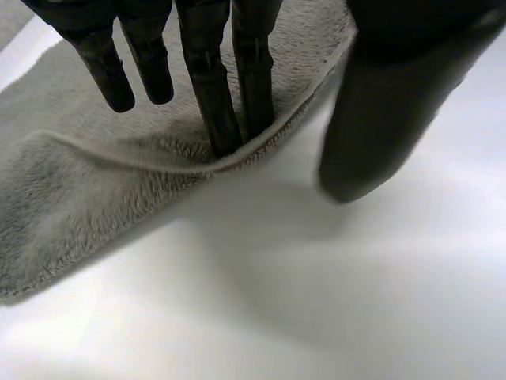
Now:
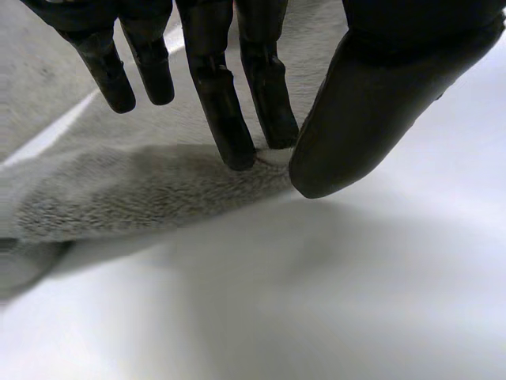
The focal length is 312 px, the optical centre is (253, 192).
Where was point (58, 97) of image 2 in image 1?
out of view
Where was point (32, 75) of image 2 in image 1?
out of view
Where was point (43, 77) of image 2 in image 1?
out of view
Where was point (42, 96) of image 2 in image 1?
out of view
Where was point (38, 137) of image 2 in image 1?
out of view
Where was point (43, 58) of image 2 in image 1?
out of view
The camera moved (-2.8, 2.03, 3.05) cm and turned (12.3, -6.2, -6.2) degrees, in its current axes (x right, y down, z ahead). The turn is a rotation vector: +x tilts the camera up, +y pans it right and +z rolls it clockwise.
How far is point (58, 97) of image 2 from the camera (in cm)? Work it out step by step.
Same point in image 1: out of view, so can't triangulate
Depth ≈ 59.8 cm
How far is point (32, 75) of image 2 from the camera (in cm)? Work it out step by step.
Same point in image 1: out of view, so can't triangulate
Depth ≈ 56.1 cm
